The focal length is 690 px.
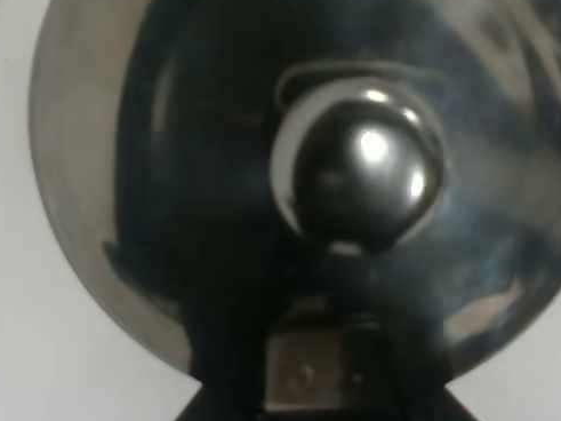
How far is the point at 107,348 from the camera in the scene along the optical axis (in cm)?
32.3

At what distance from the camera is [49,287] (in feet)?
1.105

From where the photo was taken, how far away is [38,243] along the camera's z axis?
0.338 m

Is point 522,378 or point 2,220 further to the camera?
point 2,220

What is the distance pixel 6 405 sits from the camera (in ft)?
1.145

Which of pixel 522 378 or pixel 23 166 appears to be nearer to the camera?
pixel 522 378

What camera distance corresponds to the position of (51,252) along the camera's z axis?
1.100 ft

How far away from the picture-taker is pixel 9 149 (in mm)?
332

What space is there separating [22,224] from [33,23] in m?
0.095

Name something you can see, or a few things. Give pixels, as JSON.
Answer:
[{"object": "knobbed lid", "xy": [363, 174]}]

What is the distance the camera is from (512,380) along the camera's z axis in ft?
0.829

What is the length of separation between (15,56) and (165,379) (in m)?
0.162

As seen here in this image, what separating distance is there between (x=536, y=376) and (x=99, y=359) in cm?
19.0

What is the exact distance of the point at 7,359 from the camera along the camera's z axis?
349 mm

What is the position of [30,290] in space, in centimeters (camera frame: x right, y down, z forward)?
(-12.0, 3.8, 34.2)

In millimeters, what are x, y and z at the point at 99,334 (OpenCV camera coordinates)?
(-83, 57, 325)
